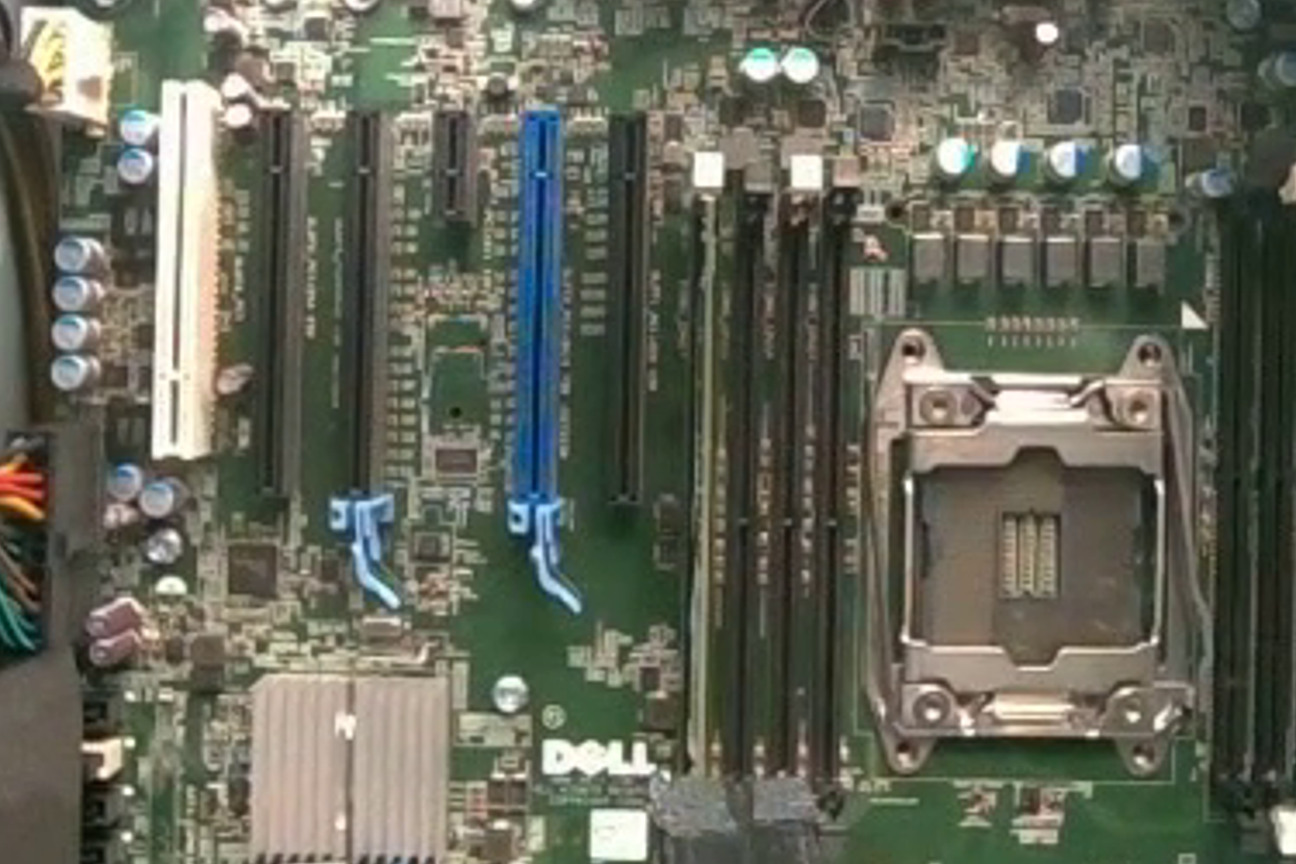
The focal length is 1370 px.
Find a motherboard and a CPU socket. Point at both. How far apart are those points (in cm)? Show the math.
Motherboard: at (682, 381), depth ≈ 32.1 cm
CPU socket: at (1035, 606), depth ≈ 31.8 cm
Offset in the image plane ≈ 9.8 cm
Depth offset = 32.1 - 31.8 = 0.3 cm
Straight-line distance = √(offset in the image plane² + depth offset²) = √(9.8² + 0.3²) = 9.8 cm
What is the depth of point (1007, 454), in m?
0.312
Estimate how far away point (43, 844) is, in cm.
27.7
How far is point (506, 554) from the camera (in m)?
0.321
